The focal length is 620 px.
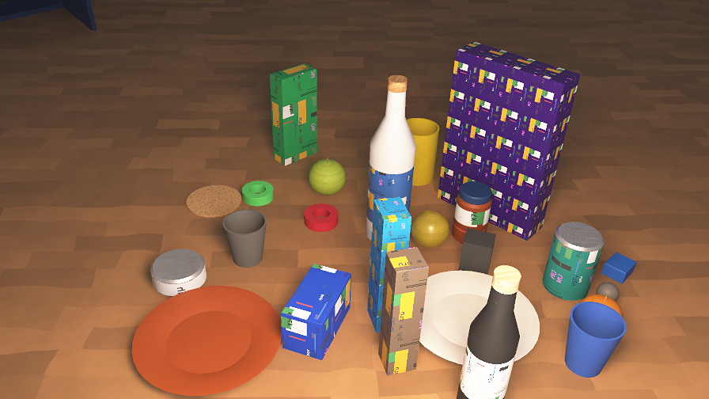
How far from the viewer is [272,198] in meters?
1.213

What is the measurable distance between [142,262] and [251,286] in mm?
198

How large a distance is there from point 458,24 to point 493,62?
1.143 m

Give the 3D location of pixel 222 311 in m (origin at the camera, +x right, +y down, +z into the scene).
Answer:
(-0.202, 0.172, 0.956)

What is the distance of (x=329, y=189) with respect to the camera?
1200mm

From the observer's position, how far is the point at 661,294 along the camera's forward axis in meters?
1.024

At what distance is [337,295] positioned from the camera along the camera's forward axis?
894mm

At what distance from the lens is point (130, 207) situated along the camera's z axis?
1.182 m

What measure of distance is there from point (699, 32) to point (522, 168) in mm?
1452

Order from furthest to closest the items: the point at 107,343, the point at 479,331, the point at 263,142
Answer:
the point at 263,142, the point at 107,343, the point at 479,331

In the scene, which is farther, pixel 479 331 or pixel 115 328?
pixel 115 328

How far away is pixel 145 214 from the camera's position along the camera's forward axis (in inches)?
45.86

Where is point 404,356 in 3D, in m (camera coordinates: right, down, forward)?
(0.069, 0.216, 0.855)

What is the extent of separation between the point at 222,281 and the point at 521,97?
22.54 inches

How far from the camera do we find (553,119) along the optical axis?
995 mm

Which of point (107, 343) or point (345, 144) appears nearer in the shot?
point (107, 343)

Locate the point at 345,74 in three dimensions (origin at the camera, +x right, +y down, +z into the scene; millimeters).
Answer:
(-25, -346, 1729)

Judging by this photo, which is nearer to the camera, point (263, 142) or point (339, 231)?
point (339, 231)

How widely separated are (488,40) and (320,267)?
4.262 feet

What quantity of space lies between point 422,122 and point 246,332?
1.904 feet

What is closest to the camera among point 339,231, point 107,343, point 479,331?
point 479,331

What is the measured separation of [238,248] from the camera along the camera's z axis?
40.06 inches

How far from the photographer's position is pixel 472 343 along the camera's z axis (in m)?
0.749
